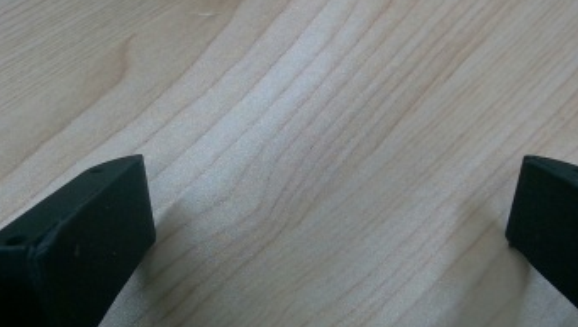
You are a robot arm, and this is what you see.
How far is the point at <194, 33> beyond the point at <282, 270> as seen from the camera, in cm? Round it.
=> ~3 cm
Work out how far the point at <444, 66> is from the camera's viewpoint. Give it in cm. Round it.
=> ~12 cm
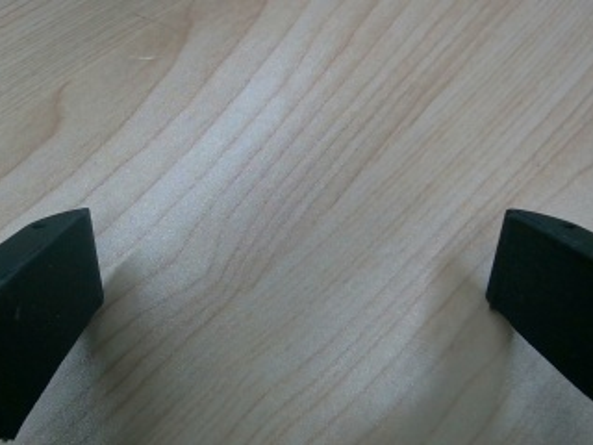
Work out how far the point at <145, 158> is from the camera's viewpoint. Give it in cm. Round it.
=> ~11 cm
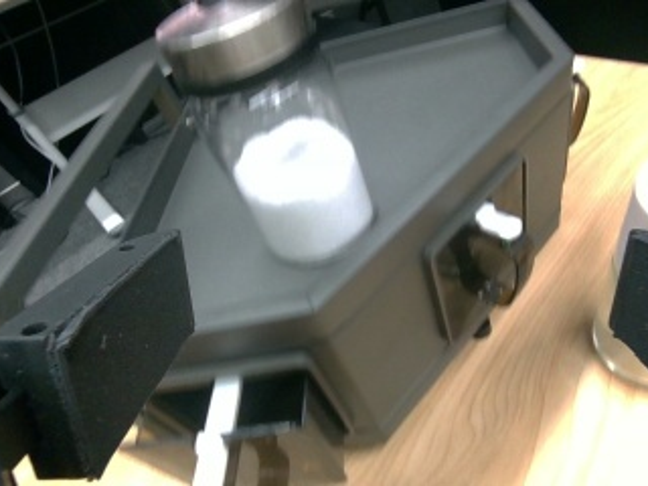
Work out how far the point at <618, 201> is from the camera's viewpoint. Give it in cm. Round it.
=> ~30 cm
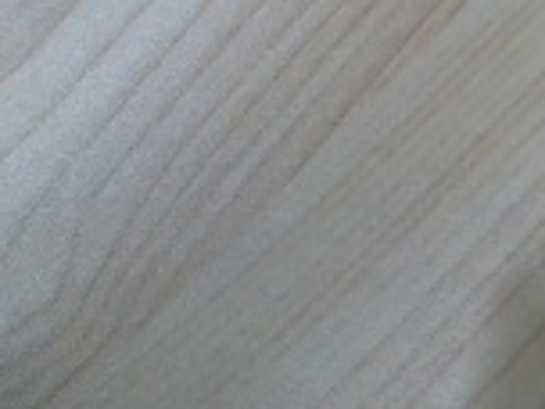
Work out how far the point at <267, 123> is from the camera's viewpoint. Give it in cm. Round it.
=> ~12 cm
